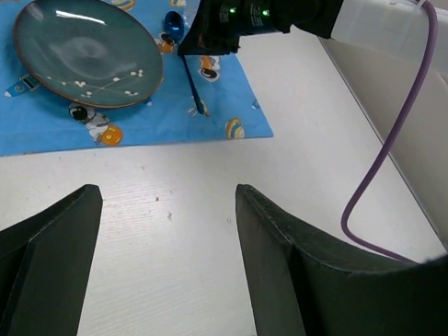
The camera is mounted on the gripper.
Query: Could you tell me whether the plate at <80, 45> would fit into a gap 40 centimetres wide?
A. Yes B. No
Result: A.
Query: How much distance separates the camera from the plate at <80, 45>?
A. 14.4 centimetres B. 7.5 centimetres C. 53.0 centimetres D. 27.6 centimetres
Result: C.
